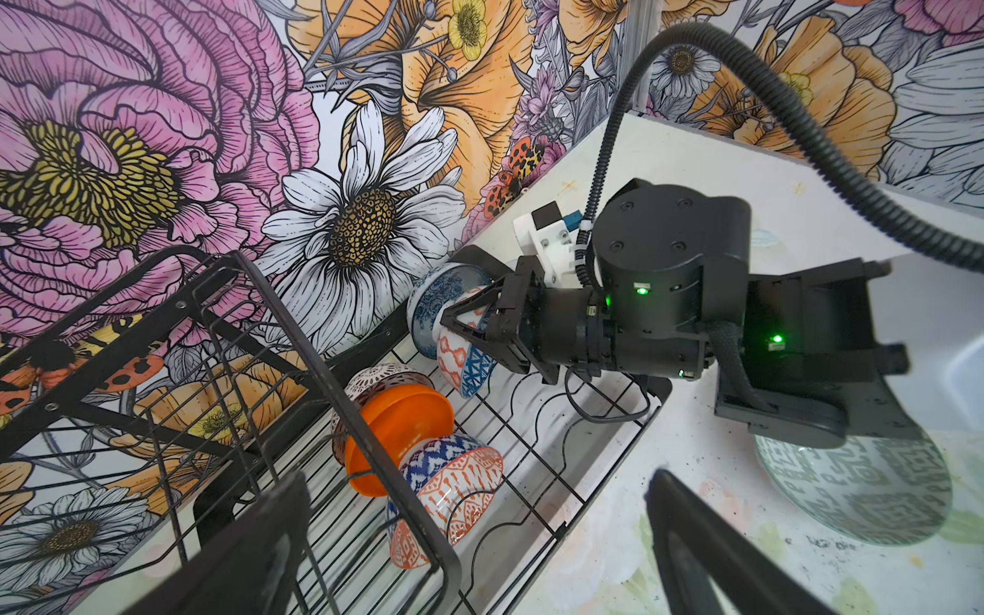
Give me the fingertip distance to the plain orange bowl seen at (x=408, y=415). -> 26.1 centimetres
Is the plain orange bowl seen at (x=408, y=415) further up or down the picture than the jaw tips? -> up
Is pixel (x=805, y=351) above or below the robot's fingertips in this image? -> above
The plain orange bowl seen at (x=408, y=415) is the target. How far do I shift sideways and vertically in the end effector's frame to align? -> 6.7 centimetres left, 16.2 centimetres down
